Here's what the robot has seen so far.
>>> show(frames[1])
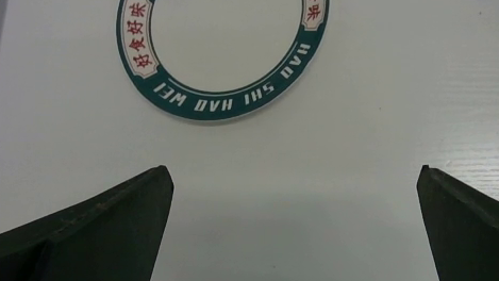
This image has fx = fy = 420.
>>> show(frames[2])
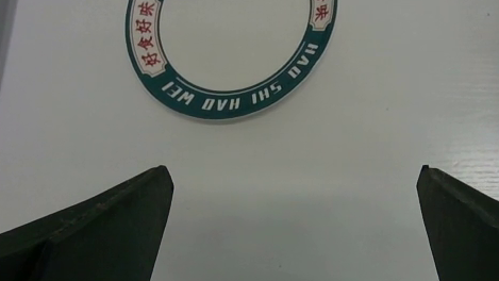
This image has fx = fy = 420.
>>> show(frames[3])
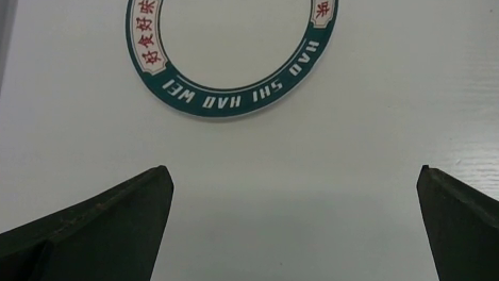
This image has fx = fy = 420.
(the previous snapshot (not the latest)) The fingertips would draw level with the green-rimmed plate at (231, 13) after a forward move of 21.3 centimetres.
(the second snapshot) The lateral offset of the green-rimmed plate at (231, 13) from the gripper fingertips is 5.8 centimetres to the left.
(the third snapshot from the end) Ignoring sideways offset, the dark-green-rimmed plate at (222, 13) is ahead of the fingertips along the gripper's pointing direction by 21.2 centimetres.
